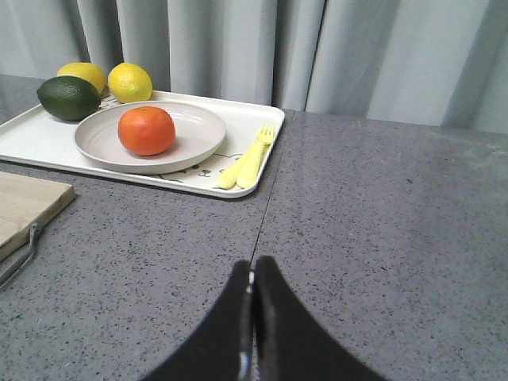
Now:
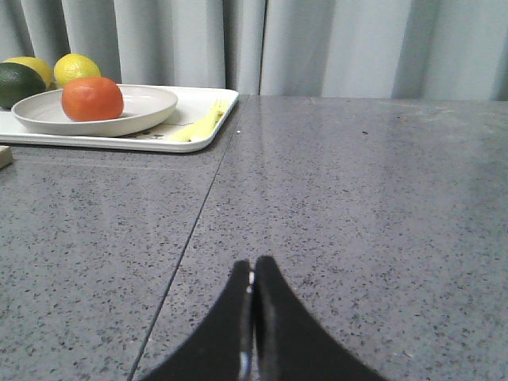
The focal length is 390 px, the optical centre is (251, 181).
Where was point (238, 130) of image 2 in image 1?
[282, 167]
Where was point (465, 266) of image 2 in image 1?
out of view
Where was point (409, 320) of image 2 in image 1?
out of view
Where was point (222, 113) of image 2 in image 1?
[268, 146]
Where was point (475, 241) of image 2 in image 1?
[502, 353]
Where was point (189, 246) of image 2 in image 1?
hidden
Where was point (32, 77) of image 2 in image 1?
[88, 92]
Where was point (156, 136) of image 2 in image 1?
[204, 173]
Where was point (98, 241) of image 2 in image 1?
[155, 316]
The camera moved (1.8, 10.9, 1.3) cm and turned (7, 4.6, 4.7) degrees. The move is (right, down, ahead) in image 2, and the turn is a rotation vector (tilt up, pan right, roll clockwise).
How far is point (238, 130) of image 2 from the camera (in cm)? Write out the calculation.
Same point in image 1: (282, 167)
Lens distortion: small
Corrected for the turn = (282, 167) rotated by (-7, -4.6, -4.7) degrees = (251, 213)
Parallax in y = 213 - 130 = 83 px
Pixels from centre = 213 - 181 = 32 px
Depth = (focal length · move down - pixels from centre · move ahead) / parallax = (390 · 10.9 - 32 · 1.3) / 83 = (4251 - 41.6) / 83 = 4209.4 / 83 = 50.7 cm
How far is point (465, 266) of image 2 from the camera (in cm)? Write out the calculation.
Same point in image 1: out of view, so can't triangulate
Depth by eye ≈ 25.9 cm
